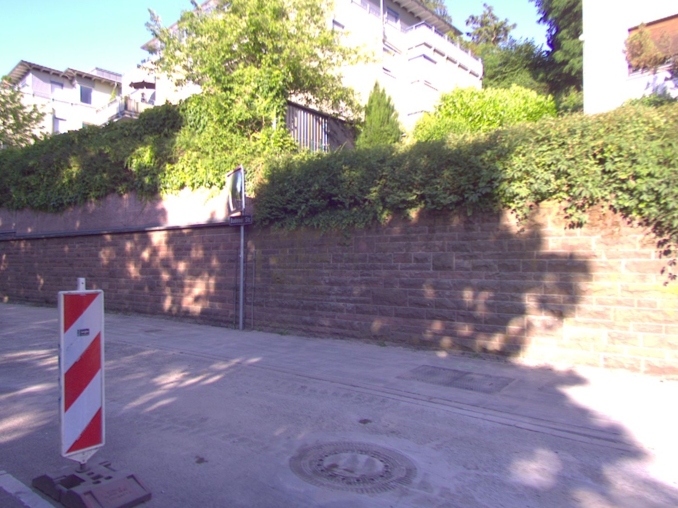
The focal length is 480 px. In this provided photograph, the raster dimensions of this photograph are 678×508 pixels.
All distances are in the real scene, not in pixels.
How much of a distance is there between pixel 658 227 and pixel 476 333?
2.63 m

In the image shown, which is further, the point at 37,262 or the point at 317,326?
the point at 37,262

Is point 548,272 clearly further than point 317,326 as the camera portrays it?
No

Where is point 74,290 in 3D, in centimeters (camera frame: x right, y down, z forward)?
(-828, 113, 1428)

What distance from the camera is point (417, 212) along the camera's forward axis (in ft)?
27.1

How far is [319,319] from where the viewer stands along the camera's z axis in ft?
30.3

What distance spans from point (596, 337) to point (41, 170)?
17.6m

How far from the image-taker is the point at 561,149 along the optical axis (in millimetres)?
7239

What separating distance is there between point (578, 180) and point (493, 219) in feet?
3.94

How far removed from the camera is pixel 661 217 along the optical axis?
253 inches

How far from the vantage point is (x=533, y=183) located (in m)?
7.26

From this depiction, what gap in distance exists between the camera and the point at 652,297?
645cm

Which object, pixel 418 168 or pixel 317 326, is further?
pixel 317 326

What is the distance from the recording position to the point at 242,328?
1016 cm

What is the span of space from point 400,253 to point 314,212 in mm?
2070

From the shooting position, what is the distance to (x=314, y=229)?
9434 millimetres

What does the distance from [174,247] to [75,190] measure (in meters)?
6.22

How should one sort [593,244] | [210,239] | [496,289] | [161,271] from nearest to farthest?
[593,244] < [496,289] < [210,239] < [161,271]

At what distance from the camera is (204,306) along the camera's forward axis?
36.2 ft

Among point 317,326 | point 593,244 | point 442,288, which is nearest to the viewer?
point 593,244

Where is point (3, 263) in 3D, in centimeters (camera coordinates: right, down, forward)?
(-1259, 34, 1682)

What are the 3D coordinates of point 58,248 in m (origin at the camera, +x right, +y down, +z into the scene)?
(-9.13, -0.17, 14.82)

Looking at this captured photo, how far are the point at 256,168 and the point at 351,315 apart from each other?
14.3ft
